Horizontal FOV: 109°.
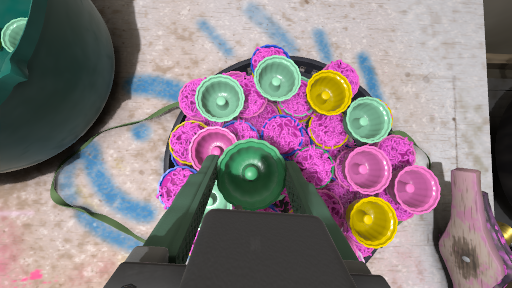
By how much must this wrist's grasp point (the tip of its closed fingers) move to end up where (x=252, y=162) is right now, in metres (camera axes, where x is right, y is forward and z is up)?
(0.000, 0.013, 0.002)

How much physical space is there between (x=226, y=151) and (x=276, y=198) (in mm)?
57

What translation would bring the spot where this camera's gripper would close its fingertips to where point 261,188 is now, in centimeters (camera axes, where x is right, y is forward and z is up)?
(0.9, 0.9, -2.2)

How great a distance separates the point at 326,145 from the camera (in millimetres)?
258

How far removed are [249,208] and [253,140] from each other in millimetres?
56

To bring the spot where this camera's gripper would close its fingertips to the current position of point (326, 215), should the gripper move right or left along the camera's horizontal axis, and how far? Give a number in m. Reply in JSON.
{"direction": "right", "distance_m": 0.042}

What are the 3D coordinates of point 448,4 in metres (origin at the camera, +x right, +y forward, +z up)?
(0.380, 0.364, 0.275)

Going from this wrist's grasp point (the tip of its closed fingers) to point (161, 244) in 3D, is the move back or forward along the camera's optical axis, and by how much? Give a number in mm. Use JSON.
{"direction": "back", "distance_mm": 96}

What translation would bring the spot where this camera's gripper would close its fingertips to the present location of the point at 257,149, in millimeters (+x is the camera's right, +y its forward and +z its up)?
(5, 2, 15)

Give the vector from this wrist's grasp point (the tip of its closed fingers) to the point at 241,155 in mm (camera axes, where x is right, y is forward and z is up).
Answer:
(-10, 11, 9)

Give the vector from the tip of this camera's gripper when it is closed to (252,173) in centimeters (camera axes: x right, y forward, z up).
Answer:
(0.1, -0.6, -0.6)

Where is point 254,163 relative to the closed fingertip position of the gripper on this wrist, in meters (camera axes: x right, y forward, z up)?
(0.002, 0.013, 0.001)

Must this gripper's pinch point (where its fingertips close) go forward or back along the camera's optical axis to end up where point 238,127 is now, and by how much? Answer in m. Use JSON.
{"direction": "forward", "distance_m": 0.081}

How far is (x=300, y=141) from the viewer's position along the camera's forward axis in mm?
254

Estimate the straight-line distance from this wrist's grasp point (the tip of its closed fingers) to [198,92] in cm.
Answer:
12.0

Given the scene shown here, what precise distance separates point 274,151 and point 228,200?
55 millimetres

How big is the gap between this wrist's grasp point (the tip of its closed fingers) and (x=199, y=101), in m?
0.112

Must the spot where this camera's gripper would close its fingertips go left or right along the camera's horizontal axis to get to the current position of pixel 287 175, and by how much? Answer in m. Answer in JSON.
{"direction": "right", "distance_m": 0.030}

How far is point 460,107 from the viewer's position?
34.4 centimetres

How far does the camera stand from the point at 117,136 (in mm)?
303
